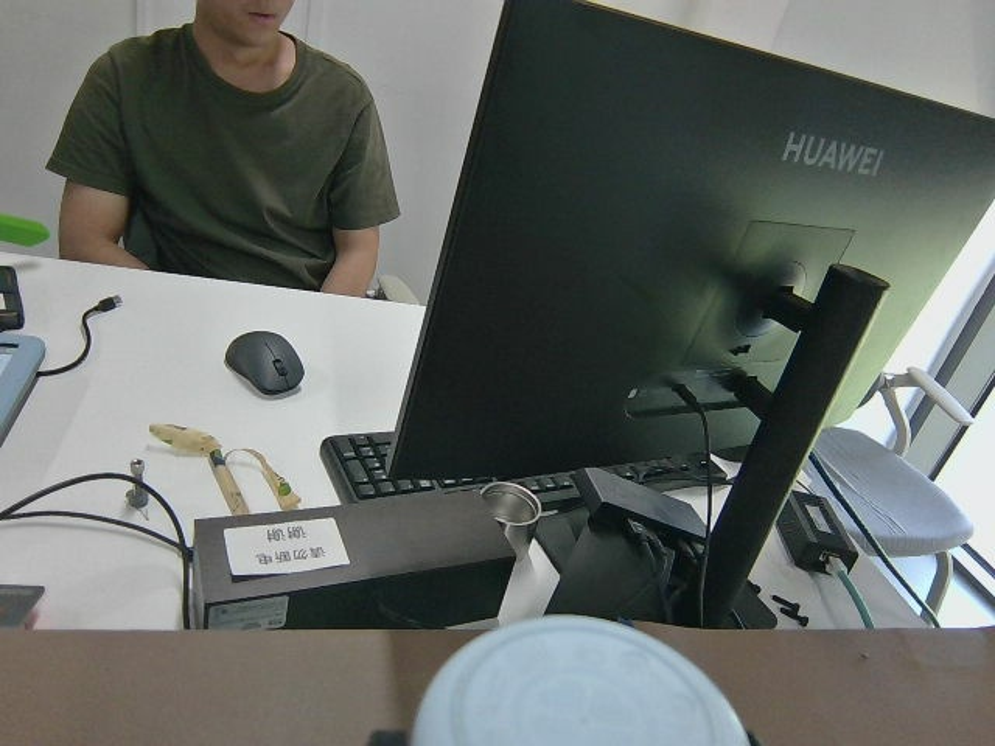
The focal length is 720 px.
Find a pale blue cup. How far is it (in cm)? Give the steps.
Position in the image: (579, 683)
Edge pixels: (431, 680), (711, 680)
Apparent size = 711 - 431 = 280 px
True size ≈ 6.1 cm
Depth = focal length · true size / apparent size = 720 · 6.1 / 280 = 15.7 cm
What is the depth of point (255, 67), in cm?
110.1
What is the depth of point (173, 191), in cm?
113.6
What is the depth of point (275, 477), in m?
0.666
